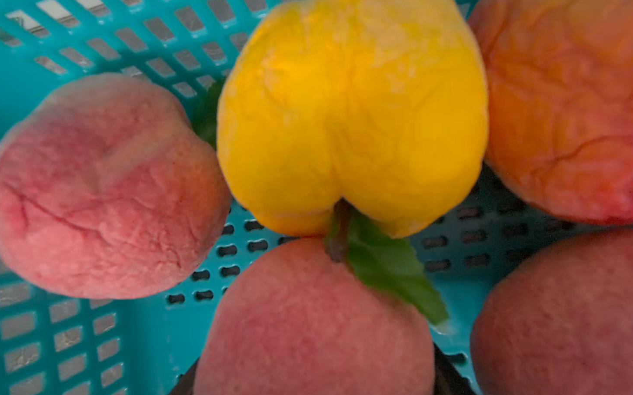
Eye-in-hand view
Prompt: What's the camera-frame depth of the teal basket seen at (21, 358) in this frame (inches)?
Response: About 4.1 in.

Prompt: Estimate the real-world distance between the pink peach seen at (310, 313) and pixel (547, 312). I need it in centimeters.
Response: About 6.2 cm.

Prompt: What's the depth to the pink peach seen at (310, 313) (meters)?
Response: About 0.068 m.

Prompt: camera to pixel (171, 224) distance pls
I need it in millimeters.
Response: About 91 mm.

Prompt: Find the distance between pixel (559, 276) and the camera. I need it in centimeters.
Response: About 7.8 cm.

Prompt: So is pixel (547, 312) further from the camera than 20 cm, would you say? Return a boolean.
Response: False

